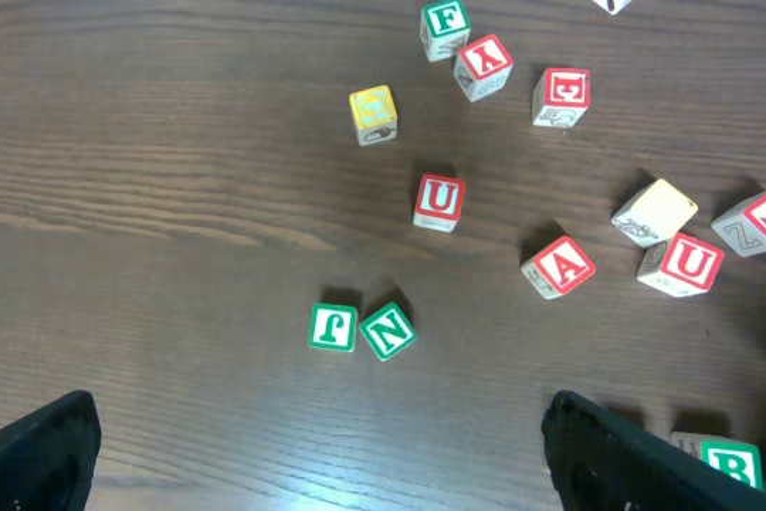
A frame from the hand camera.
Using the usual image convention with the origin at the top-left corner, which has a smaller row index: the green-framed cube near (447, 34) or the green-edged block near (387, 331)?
The green-framed cube

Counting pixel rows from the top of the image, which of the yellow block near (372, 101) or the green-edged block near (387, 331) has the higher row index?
The green-edged block

